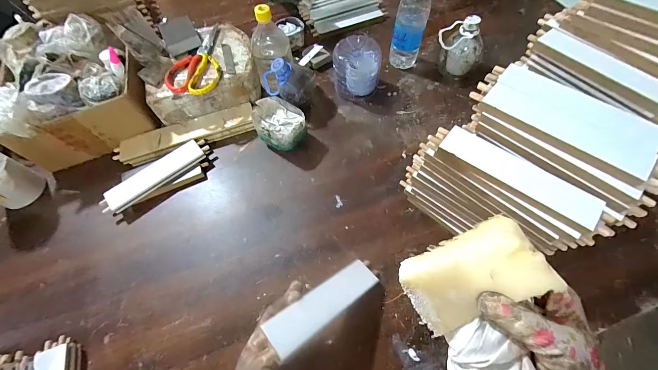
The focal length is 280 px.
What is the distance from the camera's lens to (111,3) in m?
0.635

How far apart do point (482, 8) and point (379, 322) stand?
2.794ft

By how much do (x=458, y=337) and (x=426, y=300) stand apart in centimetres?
3.7

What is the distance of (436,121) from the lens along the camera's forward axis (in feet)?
1.974

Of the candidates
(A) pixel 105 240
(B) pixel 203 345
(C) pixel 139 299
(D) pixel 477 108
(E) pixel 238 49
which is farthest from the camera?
(E) pixel 238 49

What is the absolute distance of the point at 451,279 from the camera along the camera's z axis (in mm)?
210

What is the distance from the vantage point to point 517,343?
0.678 feet

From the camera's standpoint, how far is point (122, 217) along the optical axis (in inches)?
21.75

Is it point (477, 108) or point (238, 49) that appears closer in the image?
point (477, 108)

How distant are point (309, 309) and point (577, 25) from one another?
0.581 metres

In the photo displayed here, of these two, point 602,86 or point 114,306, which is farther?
point 114,306

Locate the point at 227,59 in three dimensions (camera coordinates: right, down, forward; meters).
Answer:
(-0.213, -0.263, 0.589)

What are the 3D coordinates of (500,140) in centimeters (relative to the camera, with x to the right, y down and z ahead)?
(23.9, -6.2, 39.2)

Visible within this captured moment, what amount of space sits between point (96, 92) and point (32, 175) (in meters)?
0.237

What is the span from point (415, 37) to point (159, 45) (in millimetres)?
544

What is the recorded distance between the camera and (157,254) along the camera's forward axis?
1.673 ft

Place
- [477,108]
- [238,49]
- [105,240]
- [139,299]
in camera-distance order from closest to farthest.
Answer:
[477,108] < [139,299] < [105,240] < [238,49]

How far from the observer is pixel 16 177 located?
547 mm

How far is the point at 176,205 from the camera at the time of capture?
551 mm

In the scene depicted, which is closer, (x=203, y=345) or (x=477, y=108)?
(x=477, y=108)

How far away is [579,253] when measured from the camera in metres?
0.473

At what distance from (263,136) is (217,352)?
0.386m

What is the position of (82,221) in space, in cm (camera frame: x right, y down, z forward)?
(-47.8, 7.2, 54.6)
